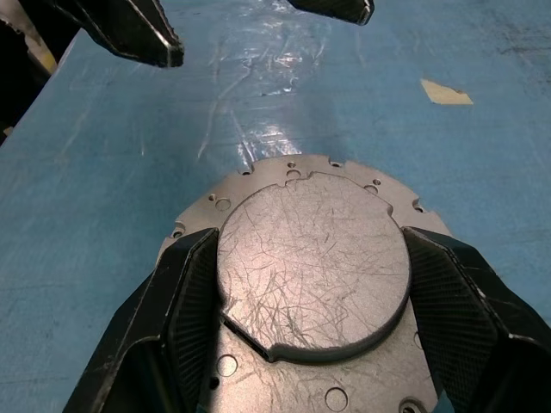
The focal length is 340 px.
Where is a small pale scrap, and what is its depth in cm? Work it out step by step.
Position in the image: (442, 95)
Opposite edges: (424, 89), (472, 104)
Span in pixels = √((472 - 424)² + (104 - 89)²) = 50 px
True span ≈ 2.8 cm
Distance = focal length × true span / span in pixels = 340 × 2.8 / 50 = 19.0 cm
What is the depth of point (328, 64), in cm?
22.8
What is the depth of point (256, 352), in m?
0.078
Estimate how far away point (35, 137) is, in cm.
19.6
